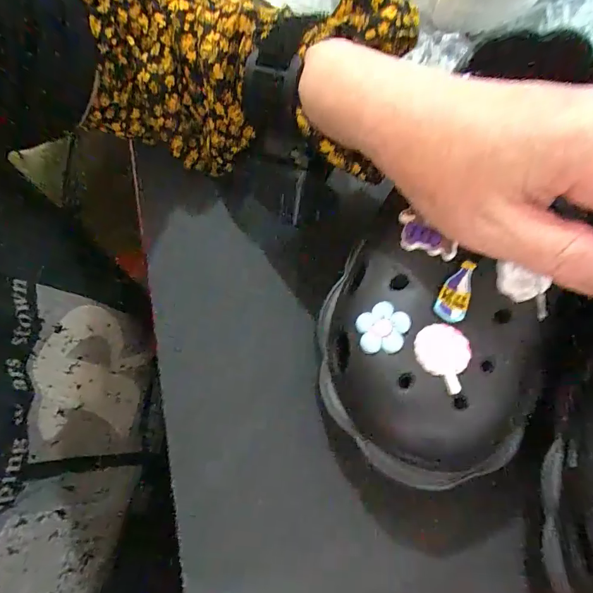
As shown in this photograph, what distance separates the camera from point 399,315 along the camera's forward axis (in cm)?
18.6

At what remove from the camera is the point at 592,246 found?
0.147m

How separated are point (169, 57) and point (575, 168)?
0.749ft

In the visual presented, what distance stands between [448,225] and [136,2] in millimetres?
231

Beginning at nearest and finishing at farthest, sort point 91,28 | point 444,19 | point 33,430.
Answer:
point 33,430 < point 91,28 < point 444,19

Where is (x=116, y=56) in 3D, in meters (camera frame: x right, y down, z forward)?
(-0.109, -0.145, 0.249)

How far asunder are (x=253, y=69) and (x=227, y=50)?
0.068 feet

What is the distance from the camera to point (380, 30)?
0.623 ft

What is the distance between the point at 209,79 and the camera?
23.0 cm

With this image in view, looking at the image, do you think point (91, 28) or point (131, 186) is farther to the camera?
point (131, 186)

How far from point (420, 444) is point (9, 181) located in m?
0.297

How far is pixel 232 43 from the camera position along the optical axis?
8.69 inches

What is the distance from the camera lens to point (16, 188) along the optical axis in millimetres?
277

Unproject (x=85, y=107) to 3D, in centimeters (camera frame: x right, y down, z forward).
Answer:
(-13.5, -12.1, 26.5)

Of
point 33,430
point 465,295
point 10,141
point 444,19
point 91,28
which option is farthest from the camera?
point 444,19

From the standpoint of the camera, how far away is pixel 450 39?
33.3cm

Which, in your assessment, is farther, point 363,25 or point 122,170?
point 122,170

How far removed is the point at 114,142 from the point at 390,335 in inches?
9.01

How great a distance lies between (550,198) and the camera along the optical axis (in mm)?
150

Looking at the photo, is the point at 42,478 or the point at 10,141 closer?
the point at 42,478

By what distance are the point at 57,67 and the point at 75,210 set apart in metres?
0.089

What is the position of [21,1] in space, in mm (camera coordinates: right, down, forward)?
(-149, -160, 224)

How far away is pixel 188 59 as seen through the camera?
0.249m
